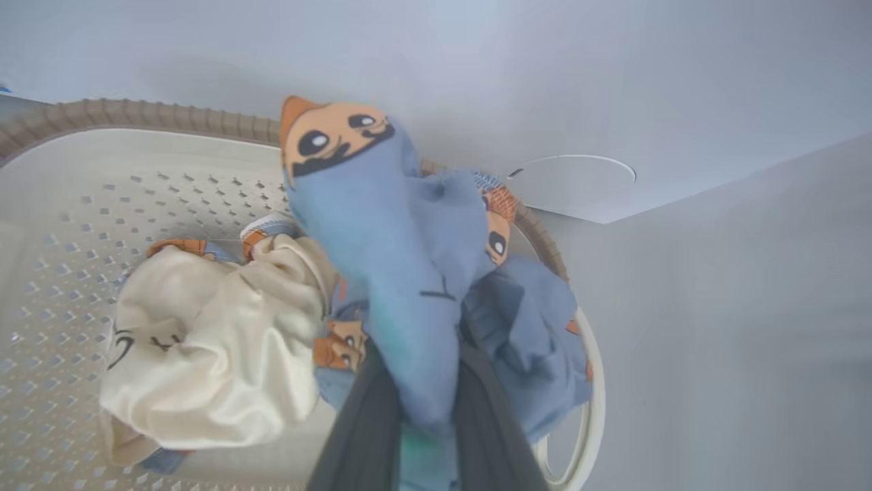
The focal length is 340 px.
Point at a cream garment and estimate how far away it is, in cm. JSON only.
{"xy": [217, 355], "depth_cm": 15.5}
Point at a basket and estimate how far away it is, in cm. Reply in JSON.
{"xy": [81, 204], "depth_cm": 15.9}
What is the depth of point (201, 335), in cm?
16.0
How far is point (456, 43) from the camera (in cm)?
14.3
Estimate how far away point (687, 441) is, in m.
0.371
